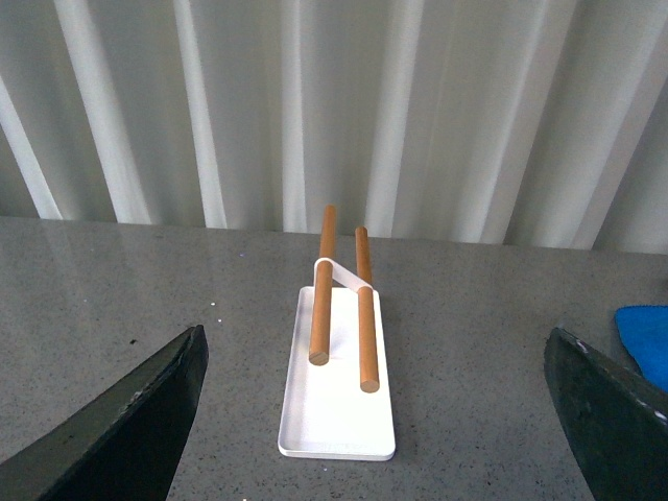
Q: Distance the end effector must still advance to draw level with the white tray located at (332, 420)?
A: The white tray located at (332, 420) is 18.6 cm ahead.
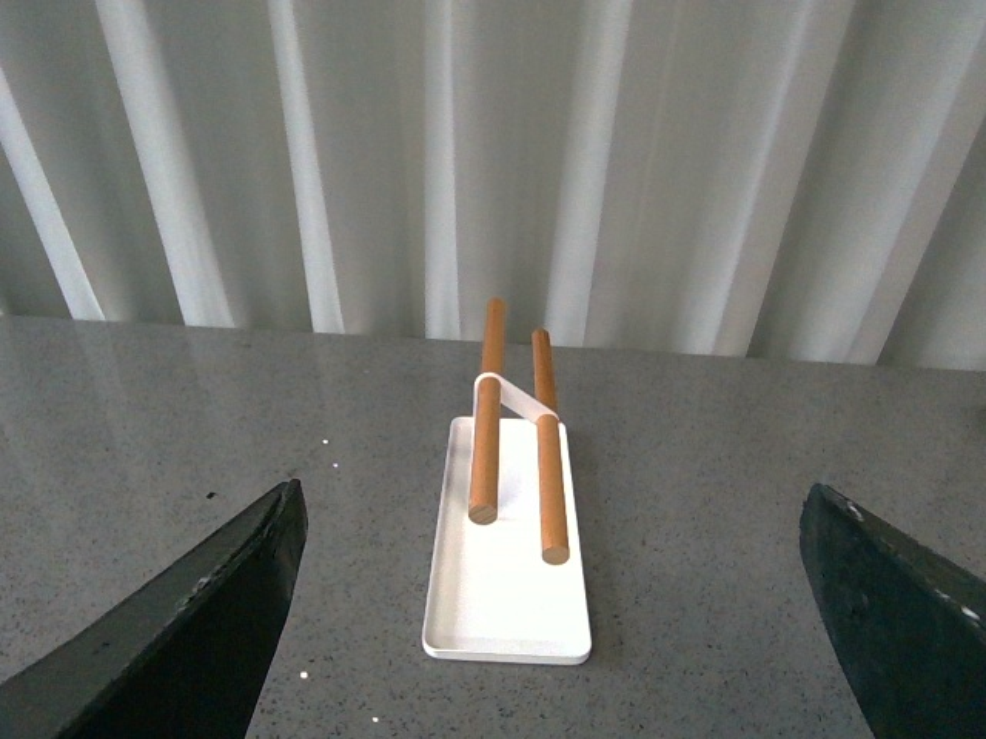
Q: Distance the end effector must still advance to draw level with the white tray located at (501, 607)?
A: The white tray located at (501, 607) is 19.6 cm ahead.
